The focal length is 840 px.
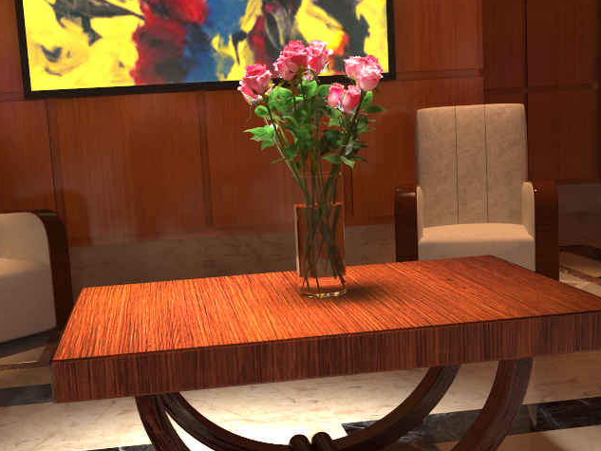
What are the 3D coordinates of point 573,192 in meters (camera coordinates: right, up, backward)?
(2.37, 0.29, -7.42)

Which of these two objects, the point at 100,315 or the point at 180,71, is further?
the point at 180,71

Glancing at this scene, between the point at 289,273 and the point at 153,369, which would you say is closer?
the point at 153,369

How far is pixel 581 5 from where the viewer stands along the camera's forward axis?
7.18 m

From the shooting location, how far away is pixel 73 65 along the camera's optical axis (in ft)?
14.4

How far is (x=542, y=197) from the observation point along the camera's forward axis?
3.86 meters

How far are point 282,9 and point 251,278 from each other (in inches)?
103

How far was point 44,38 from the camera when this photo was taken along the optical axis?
4332mm

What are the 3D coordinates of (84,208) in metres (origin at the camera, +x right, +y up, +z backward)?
(-1.17, 0.09, -4.53)

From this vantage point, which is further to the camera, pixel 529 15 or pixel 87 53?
pixel 529 15

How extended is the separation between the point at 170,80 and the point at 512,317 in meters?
3.12

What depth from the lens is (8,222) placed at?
396 centimetres

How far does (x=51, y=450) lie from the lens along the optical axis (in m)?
2.51

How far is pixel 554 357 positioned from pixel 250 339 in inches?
75.9

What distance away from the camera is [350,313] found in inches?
71.3

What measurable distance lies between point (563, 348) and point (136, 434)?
1.44 metres

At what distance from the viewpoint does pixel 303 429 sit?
2598mm

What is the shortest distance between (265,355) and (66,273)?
8.14ft

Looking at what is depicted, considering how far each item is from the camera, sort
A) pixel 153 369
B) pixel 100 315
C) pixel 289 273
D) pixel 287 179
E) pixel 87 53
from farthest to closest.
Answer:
pixel 287 179 > pixel 87 53 > pixel 289 273 > pixel 100 315 > pixel 153 369

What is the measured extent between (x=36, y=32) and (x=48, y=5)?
0.51 ft

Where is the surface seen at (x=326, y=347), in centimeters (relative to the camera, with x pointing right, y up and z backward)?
(5, -24, -164)

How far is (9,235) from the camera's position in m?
3.97

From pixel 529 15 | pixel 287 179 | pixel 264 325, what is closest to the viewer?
pixel 264 325
